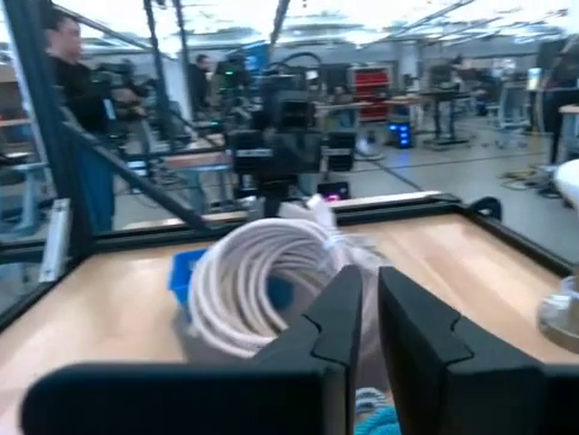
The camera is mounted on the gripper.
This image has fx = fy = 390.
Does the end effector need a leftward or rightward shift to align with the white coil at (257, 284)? Left, no doubt.
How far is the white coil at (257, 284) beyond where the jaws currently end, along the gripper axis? Around 8.3 inches forward.
